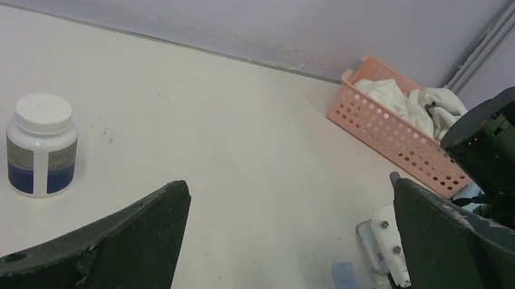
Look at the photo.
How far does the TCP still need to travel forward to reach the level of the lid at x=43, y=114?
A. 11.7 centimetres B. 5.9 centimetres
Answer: A.
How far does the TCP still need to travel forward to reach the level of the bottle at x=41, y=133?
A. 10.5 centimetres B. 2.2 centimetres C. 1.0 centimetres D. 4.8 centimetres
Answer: A.
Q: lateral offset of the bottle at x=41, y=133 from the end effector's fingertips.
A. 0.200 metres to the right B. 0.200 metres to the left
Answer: B.
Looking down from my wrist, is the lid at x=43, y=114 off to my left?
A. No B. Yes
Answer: B.
